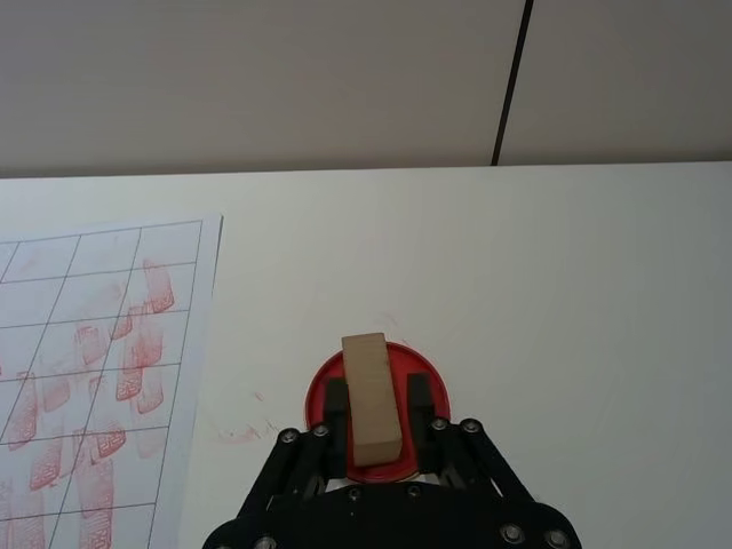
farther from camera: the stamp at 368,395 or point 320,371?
point 320,371
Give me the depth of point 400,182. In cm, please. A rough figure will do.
~31 cm
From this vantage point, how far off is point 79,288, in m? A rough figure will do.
~0.27 m
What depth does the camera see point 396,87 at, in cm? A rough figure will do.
~28 cm
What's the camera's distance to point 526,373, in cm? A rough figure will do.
~23 cm
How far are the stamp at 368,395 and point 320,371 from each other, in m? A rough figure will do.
~0.05 m
